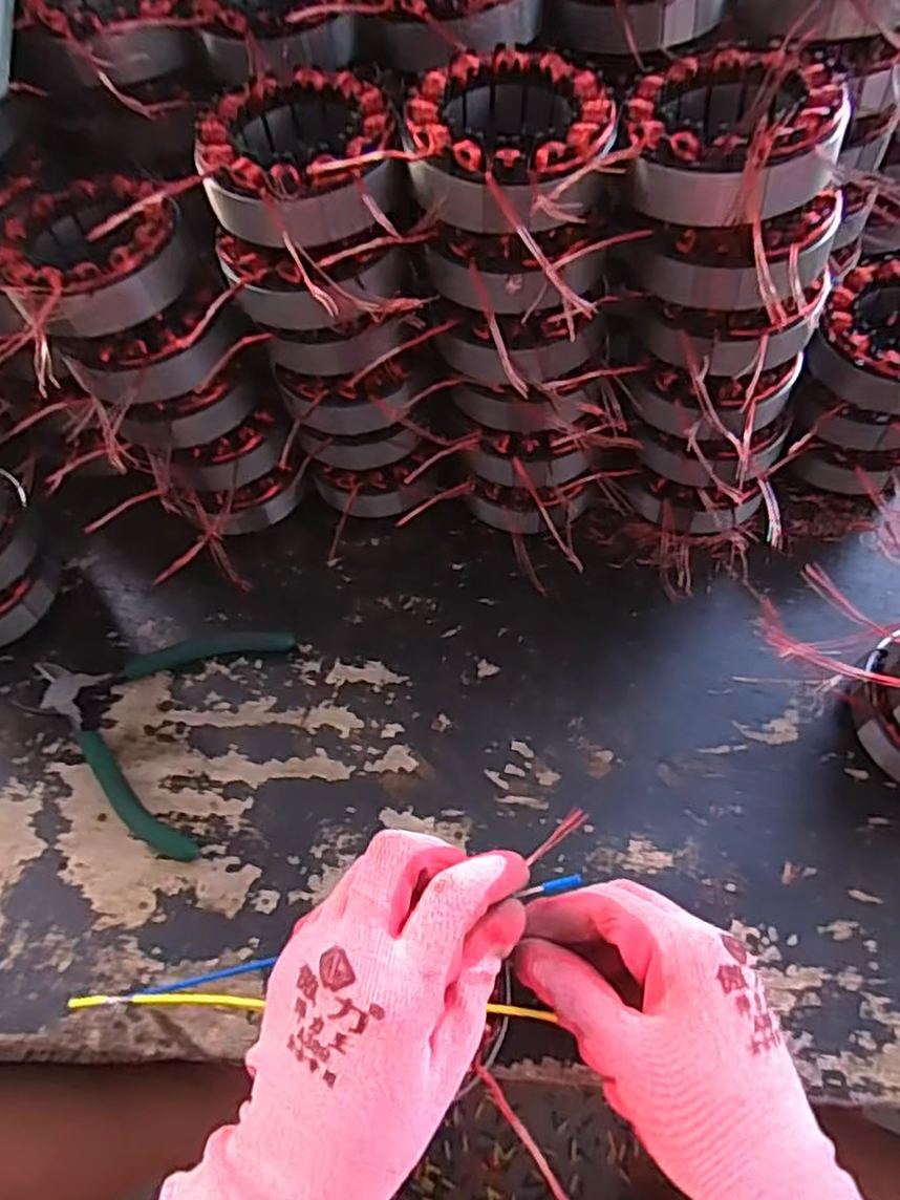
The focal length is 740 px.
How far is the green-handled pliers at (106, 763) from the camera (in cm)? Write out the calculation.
Edges: (41, 709), (294, 642)
Real span parallel to the image plane ≈ 14.9 cm
Span in the image = √((294 − 41)² + (709 − 642)²) = 262 px
Depth = focal length × real span / span in the image = 740 × 14.9 / 262 = 42.1 cm
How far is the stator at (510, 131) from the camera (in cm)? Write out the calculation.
Edges: (403, 136), (615, 136)
Real span parallel to the image plane ≈ 8.9 cm
Span in the image = 615 − 403 = 212 px
Depth = focal length × real span / span in the image = 740 × 8.9 / 212 = 31.1 cm
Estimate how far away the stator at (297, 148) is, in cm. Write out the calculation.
Edges: (194, 156), (399, 156)
Real span parallel to the image plane ≈ 8.9 cm
Span in the image = 399 − 194 = 205 px
Depth = focal length × real span / span in the image = 740 × 8.9 / 205 = 32.1 cm
